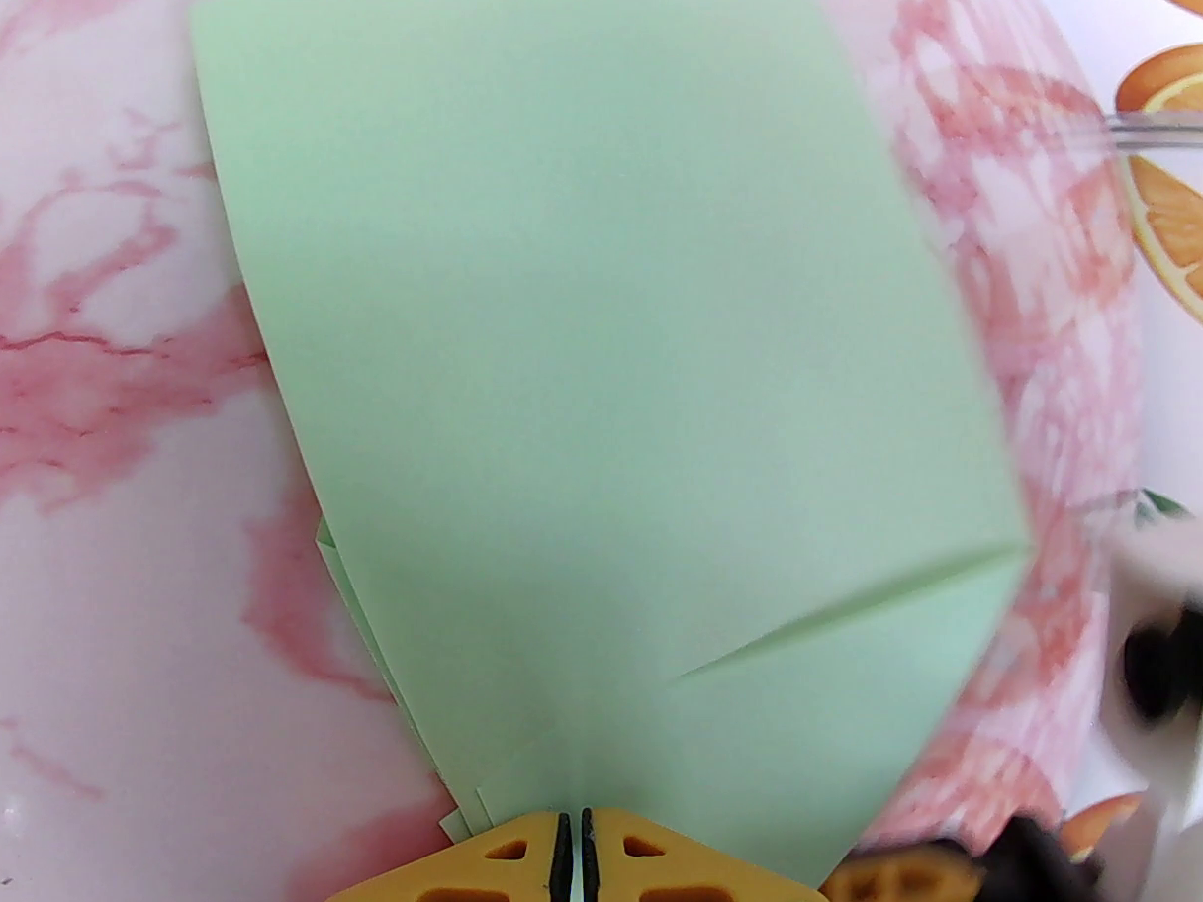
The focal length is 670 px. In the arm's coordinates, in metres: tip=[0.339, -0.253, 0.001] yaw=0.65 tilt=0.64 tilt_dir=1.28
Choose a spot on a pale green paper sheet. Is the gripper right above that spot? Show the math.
Pale green paper sheet: pixel (633, 386)
Going straight down, the gripper lands at: (534, 812)
Offset right in the image ≈ 0.013 m
Offset up in the image ≈ 0.062 m
Image right, in the arm's axes = (cos(yaw), sin(yaw)) = (cos(0.65), sin(0.65)) = (0.796, 0.605)
Image up, in the arm's axes = (-sin(yaw), cos(yaw)) = (-0.605, 0.796)
Move = offset right × image right + offset up × image up = 0.013 × (0.796, 0.605) + 0.062 × (-0.605, 0.796) = (-0.027, 0.057) m
New position = tip + move = (0.339, -0.253) + (-0.027, 0.057) = (0.312, -0.196) m
Distance to move = √((-0.027)² + 0.057²) = 0.063 m
Lined up (within 0.02 m)? 0.063 ≥ 0.02, so no
